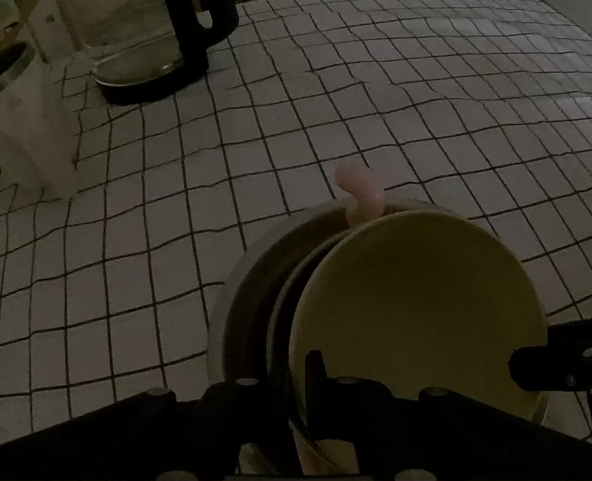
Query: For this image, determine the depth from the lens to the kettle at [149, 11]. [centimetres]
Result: 33.8 cm
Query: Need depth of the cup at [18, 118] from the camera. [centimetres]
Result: 25.8 cm
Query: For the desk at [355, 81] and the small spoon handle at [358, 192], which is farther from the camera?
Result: The desk
